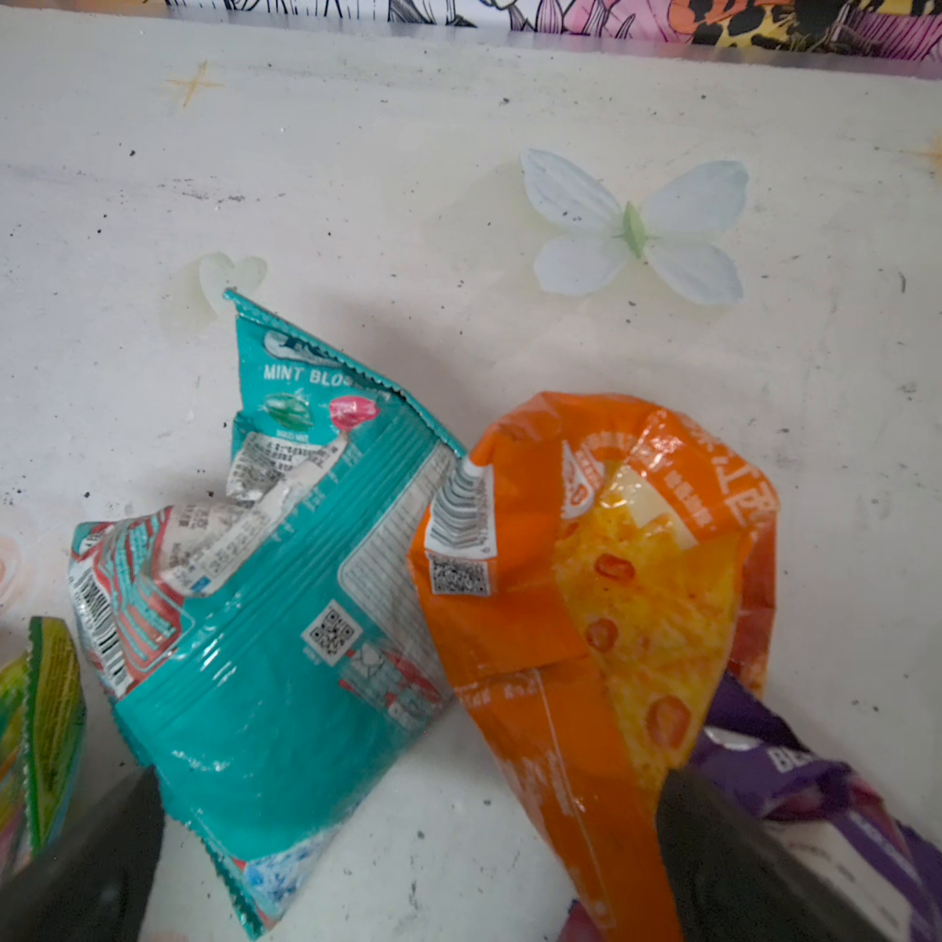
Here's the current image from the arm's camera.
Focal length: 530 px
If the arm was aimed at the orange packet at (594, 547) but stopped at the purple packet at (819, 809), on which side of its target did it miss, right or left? Right.
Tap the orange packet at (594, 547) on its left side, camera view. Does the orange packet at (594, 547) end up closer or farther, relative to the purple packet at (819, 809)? Closer.
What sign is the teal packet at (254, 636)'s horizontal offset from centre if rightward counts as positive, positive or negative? Negative.
